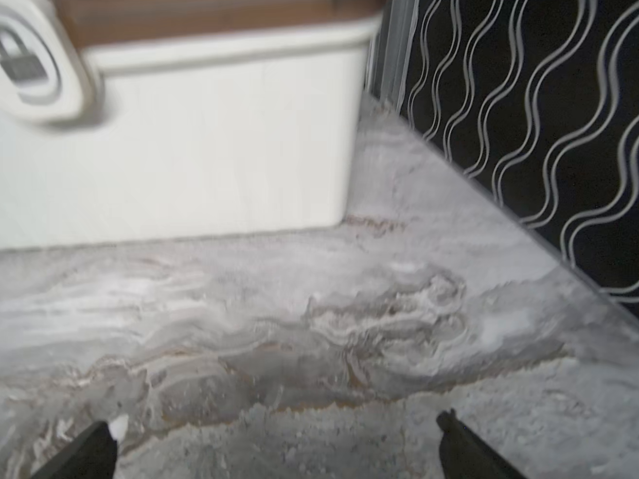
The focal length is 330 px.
Counting only the direction the gripper points, the brown lid at pixel (165, 7) is ahead of the jaw tips by 10.8 cm.
The gripper is lined up with the brown lid at pixel (165, 7) once it moves 5.2 cm to the left and 11.4 cm up.
